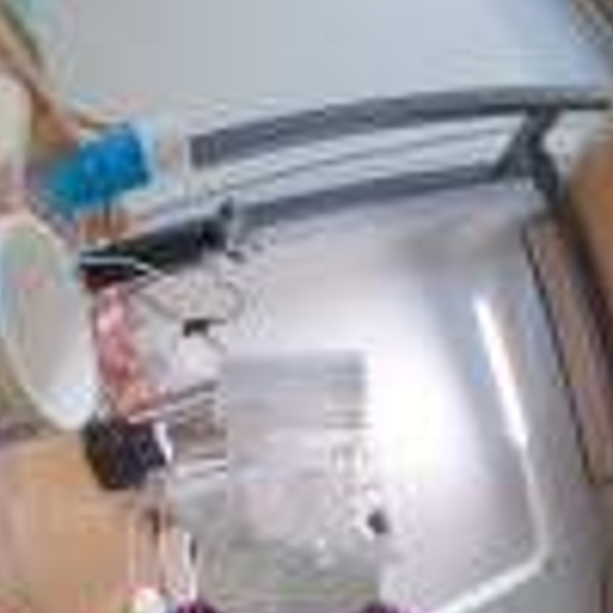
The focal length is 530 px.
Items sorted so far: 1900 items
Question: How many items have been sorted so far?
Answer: 1900 items

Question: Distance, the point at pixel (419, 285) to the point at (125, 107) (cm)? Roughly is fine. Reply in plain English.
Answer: Straight line: 48cm.

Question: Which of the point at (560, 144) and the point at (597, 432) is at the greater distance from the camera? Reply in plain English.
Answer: That's the point at (560, 144).

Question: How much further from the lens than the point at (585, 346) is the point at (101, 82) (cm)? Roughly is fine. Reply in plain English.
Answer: Close to 16cm.

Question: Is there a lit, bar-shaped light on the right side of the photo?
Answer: Yes, a bright white bar of light is on the right.

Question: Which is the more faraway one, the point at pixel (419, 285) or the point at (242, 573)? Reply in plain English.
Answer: the point at pixel (419, 285)

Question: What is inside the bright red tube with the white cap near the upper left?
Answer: The tube is blue, not red.

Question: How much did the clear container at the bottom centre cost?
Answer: Can't tell from the photo.

